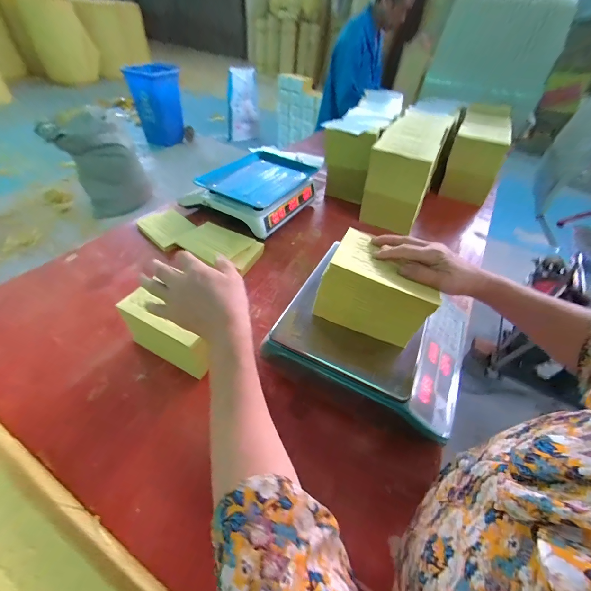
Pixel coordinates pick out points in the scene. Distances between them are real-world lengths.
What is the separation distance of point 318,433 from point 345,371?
11.9cm

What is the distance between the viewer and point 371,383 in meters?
0.410

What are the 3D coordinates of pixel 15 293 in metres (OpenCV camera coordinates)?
(-0.597, -0.004, 0.604)

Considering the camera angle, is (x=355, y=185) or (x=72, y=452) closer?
(x=72, y=452)

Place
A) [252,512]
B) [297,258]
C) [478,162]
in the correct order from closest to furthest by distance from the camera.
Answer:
[252,512]
[297,258]
[478,162]

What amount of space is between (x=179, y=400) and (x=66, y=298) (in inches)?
14.20

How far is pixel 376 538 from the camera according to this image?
1.229 feet

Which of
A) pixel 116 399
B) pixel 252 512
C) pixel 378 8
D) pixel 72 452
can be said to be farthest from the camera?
pixel 378 8

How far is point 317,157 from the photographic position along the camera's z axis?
1.192m

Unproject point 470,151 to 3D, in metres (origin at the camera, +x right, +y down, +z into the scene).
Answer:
(0.600, -0.493, 0.970)

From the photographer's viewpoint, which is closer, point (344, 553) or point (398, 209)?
point (344, 553)

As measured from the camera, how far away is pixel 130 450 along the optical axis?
40.5 cm

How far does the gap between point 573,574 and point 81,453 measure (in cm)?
51.3

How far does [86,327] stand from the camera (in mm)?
538

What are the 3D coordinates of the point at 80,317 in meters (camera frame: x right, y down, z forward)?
(-0.419, 0.043, 0.551)

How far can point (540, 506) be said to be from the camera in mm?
160

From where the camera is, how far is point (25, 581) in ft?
0.785

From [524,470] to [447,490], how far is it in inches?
3.39

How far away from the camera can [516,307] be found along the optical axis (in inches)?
15.11

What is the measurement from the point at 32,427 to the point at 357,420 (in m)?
0.491

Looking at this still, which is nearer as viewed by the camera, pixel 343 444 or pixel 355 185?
pixel 343 444

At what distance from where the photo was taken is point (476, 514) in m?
0.208

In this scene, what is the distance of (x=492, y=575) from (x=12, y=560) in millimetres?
377
